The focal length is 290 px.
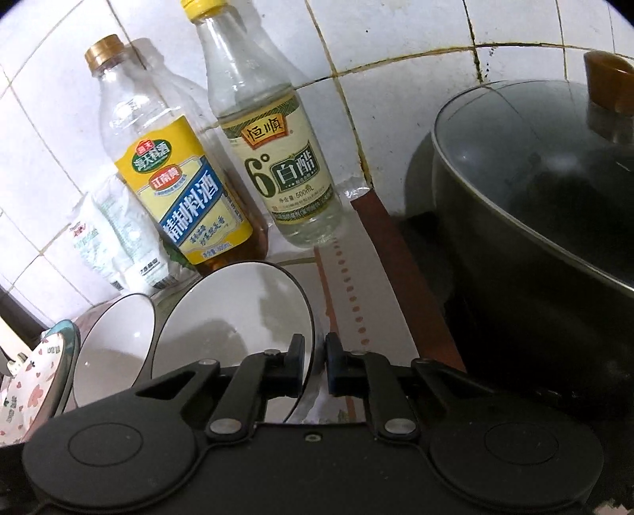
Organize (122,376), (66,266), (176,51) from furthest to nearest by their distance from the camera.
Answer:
(66,266) > (122,376) > (176,51)

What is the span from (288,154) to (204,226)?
98 millimetres

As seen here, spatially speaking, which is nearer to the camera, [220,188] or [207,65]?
[207,65]

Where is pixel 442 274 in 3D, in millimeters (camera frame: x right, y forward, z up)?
(110, 232, 1)

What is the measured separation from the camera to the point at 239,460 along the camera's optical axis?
1.87 inches

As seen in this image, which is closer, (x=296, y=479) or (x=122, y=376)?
(x=296, y=479)

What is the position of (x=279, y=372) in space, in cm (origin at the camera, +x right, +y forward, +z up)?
(-1.0, 9.2, -3.1)

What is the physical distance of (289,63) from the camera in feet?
0.681

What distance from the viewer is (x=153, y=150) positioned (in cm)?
19.0

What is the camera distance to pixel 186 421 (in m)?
0.060

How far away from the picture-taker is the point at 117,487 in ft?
0.107

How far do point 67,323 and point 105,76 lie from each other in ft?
1.059

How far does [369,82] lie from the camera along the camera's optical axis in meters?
0.226

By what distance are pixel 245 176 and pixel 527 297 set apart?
0.743ft

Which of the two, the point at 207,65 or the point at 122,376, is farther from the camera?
the point at 122,376

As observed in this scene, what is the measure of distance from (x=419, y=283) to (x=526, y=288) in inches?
4.14

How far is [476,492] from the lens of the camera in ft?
0.113

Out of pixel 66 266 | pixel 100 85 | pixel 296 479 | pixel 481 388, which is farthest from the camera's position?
pixel 66 266

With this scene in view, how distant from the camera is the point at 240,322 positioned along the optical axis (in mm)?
191

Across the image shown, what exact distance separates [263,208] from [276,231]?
1.22 inches

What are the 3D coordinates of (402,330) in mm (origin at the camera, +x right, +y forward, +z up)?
(62, 193, -37)

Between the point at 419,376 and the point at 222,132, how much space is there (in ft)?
0.752

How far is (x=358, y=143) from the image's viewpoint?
27.2cm
